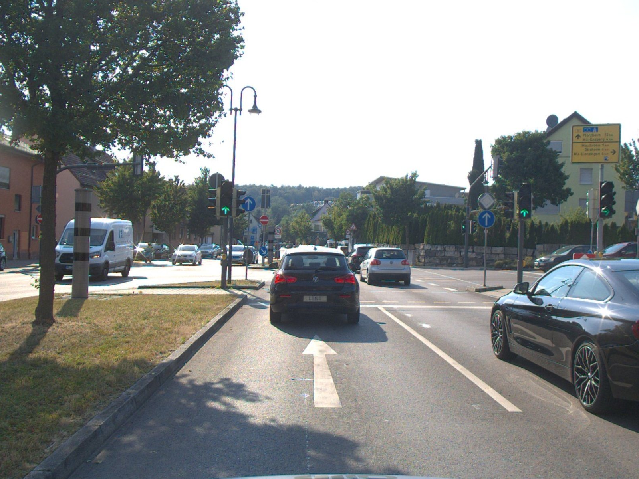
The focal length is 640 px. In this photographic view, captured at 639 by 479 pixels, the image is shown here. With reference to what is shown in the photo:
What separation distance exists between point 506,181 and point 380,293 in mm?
29049

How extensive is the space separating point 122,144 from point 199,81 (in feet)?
6.78

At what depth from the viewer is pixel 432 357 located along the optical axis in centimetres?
895

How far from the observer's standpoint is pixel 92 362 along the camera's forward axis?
7.46 meters

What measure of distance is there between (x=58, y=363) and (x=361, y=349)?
419 cm

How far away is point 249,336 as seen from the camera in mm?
10761

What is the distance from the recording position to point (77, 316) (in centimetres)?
1222

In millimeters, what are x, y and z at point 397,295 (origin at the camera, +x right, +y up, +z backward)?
(2427, -1675, -20173)

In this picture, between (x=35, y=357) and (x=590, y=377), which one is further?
(x=35, y=357)

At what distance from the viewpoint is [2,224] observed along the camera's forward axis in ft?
137

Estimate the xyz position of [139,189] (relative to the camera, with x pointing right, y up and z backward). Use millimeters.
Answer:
(-15308, 4053, -54513)

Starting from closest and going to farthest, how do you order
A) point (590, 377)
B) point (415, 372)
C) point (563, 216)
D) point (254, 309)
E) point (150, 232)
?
1. point (590, 377)
2. point (415, 372)
3. point (254, 309)
4. point (563, 216)
5. point (150, 232)

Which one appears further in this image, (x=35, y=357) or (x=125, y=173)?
(x=125, y=173)

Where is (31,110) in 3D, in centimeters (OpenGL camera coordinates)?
(-457, 195, -1016)

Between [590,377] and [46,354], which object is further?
[46,354]

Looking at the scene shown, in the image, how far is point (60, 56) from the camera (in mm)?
7893

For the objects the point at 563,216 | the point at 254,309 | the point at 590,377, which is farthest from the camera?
the point at 563,216

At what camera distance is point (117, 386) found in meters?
6.31

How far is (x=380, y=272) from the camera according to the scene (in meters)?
25.3

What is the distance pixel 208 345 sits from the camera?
973 centimetres

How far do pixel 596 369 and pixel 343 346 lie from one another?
14.1 feet

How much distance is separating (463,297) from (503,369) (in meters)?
12.0

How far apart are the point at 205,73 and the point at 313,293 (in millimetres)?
4178
